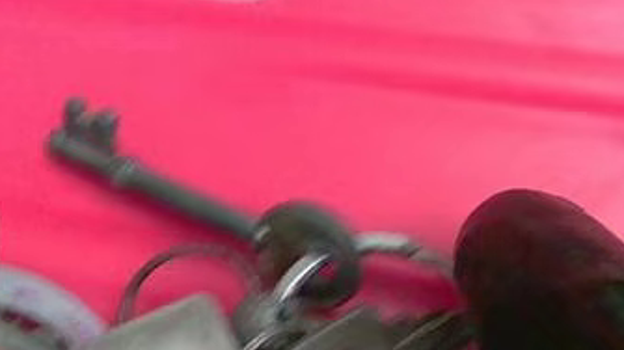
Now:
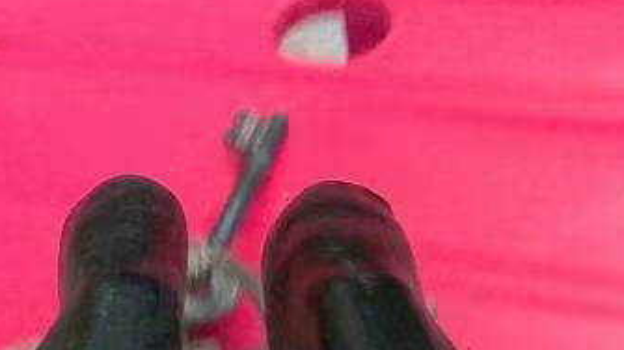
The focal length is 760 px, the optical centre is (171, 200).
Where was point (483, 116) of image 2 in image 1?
[443, 90]
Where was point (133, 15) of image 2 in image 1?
out of view
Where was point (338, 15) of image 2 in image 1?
out of view
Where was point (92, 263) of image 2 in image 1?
on the gripper
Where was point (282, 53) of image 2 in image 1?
out of view
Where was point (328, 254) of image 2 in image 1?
on the gripper
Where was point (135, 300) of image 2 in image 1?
on the gripper
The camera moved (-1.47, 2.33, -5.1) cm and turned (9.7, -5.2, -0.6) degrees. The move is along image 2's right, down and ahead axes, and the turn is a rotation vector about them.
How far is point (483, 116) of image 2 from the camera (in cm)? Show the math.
In image 1: (443, 90)
Lens distortion: small
Without the rotation = (443, 90) rotated by (-9.7, 5.2, 0.6) degrees = (521, 221)
Shift in y = 221 - 116 = 105 px
Pixels from centre = 221 - 200 = 21 px
Depth = (focal length * move down - pixels from centre * move ahead) / shift = (760 * 2.33 - 21 * (-5.1)) / 105 = (1770.8 - (-107.1)) / 105 = 1877.9 / 105 = 17.9 cm
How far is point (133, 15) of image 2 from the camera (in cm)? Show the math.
In image 1: out of view, so can't triangulate
Depth ~ 23.7 cm
